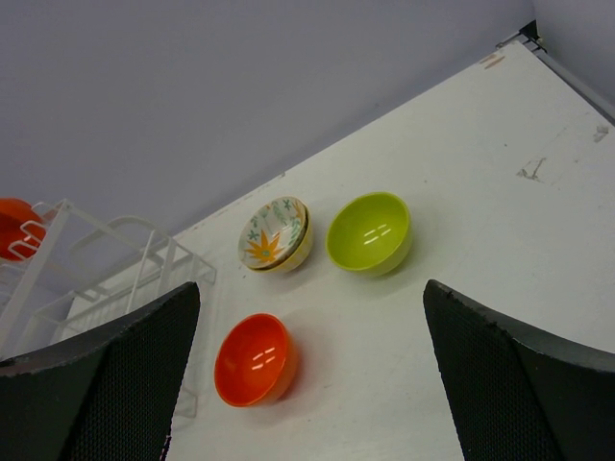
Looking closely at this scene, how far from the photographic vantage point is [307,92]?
0.65 meters

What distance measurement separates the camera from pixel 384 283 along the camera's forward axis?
18.39 inches

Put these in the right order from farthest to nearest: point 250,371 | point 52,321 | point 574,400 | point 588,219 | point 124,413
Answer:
1. point 52,321
2. point 250,371
3. point 588,219
4. point 124,413
5. point 574,400

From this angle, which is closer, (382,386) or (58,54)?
(382,386)

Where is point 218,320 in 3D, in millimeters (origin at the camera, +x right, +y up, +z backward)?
(-154, -133, -601)

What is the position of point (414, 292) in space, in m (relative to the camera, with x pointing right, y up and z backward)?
(0.115, -0.065, -0.438)

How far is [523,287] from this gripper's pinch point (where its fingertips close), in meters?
0.31

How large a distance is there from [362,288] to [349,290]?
19 millimetres

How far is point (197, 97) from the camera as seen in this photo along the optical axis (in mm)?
632

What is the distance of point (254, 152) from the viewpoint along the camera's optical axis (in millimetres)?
719

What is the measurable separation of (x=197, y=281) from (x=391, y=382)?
16.59 inches

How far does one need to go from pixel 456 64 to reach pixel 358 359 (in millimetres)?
512

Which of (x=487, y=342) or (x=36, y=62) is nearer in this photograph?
(x=487, y=342)

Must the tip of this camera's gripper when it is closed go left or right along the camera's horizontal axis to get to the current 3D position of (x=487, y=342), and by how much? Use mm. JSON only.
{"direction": "right", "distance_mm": 45}

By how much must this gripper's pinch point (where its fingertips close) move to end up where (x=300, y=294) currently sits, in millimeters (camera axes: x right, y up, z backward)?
(-20, -64, -385)

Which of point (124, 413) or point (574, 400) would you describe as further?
point (124, 413)

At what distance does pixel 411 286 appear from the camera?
1.459 feet

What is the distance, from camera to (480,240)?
1.403 feet

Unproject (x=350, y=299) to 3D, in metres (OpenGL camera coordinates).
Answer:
(0.045, -0.080, -0.484)

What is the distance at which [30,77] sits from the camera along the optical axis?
58.2cm

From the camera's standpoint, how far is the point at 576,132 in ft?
1.43

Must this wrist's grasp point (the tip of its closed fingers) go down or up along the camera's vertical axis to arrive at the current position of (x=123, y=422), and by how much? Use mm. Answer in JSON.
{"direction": "down", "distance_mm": 27}

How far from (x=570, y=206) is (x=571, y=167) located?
0.176 feet

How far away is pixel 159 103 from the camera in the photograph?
2.075ft

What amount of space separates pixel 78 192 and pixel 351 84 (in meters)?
0.57

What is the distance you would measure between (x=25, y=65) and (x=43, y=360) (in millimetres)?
690

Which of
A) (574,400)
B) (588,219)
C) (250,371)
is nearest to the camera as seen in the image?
(574,400)
